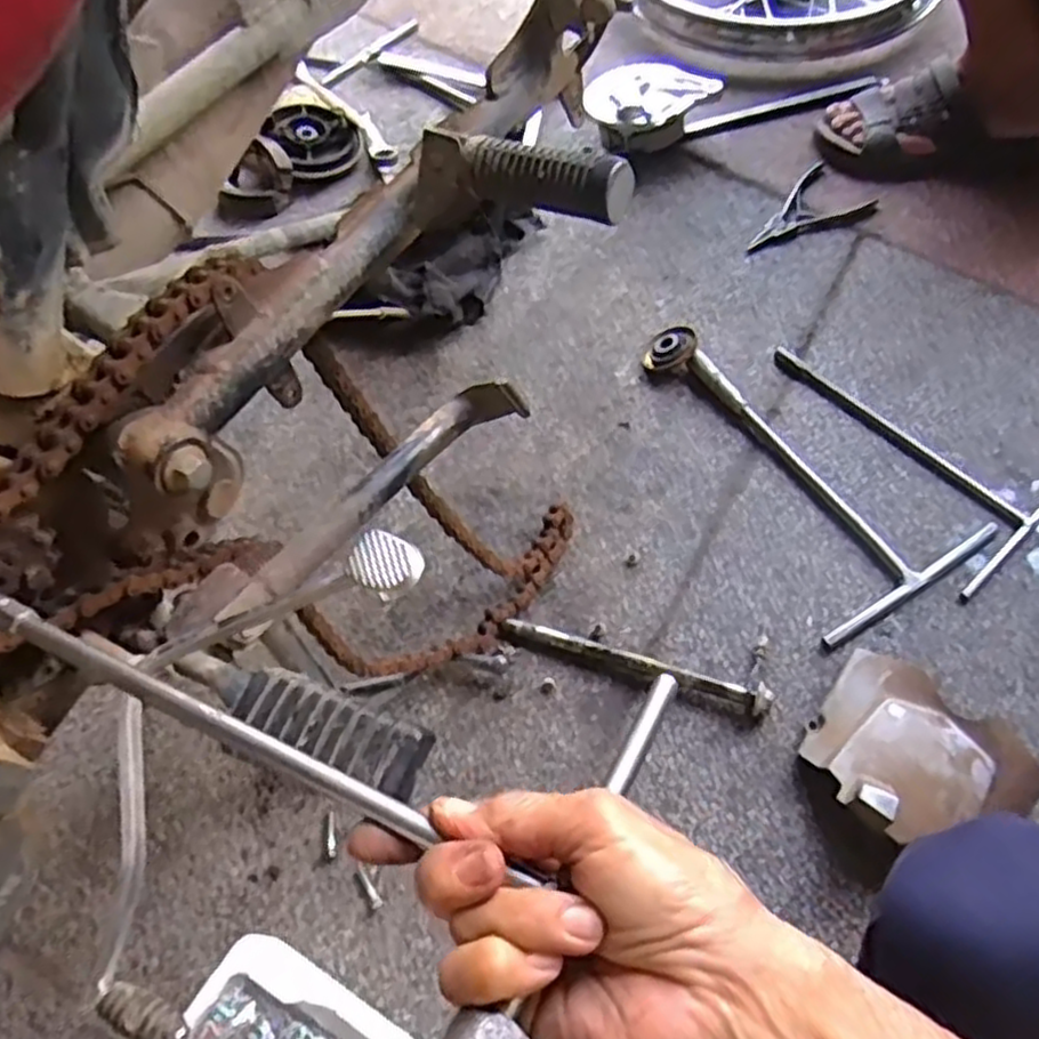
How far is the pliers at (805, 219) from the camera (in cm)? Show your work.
Edge pixels: (748, 243), (878, 202)
Actual size parallel to the image plane ≈ 15.7 cm
Size in pixels = √((878 - 748)² + (243 - 202)²) = 136 px
Focal length ≈ 820 px
Distance from the camera = focal length × actual size / size in pixels = 820 × 15.7 / 136 = 94.7 cm
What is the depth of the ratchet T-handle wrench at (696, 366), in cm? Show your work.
Edge pixels: (666, 327), (867, 630)
Actual size parallel to the image plane ≈ 34.4 cm
Size in pixels = √((867 - 666)² + (630 - 327)²) = 364 px
Distance from the camera = focal length × actual size / size in pixels = 820 × 34.4 / 364 = 77.5 cm
